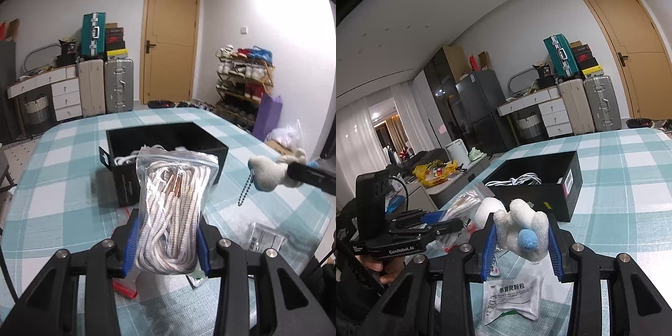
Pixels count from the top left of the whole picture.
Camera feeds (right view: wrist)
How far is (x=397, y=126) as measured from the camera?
3.938m

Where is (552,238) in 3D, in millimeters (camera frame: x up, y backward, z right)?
(-42, -84, 28)

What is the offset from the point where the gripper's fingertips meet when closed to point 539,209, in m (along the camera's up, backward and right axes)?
(-0.022, -0.122, 0.042)

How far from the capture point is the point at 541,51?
185.8 cm

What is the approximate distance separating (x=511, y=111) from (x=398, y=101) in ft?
9.168

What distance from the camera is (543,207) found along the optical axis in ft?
0.786

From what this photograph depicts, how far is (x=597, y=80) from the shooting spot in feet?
4.420

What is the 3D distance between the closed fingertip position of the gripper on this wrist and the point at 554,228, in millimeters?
38

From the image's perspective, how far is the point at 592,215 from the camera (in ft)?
0.706

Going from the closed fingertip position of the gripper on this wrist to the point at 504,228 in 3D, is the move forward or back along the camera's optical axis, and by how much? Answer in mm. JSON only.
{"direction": "back", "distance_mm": 19}

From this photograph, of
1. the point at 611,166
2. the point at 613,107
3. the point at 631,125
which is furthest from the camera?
the point at 613,107

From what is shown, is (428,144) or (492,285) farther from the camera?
(428,144)

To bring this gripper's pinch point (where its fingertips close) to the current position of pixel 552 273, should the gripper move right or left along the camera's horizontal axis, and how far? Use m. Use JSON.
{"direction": "right", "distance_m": 0.042}

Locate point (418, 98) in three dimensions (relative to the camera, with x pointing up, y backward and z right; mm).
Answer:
(1647, -3071, -2023)

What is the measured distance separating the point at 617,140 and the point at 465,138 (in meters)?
2.922

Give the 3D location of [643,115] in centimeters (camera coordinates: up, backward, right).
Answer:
(80.9, -151.8, 193.5)

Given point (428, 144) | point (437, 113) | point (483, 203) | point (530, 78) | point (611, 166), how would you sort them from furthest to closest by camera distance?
point (428, 144), point (437, 113), point (530, 78), point (611, 166), point (483, 203)

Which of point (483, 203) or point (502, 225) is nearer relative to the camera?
point (502, 225)

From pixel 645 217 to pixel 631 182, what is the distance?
9.8 cm

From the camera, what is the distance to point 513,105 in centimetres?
211.0

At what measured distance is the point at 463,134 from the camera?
3039mm

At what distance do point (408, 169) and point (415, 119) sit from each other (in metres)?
2.108

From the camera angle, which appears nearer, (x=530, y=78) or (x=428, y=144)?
(x=530, y=78)

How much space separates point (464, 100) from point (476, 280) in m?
2.766

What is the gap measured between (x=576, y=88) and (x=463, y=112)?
197.7 centimetres

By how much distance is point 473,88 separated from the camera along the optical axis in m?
2.251

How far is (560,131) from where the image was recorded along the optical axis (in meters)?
1.960
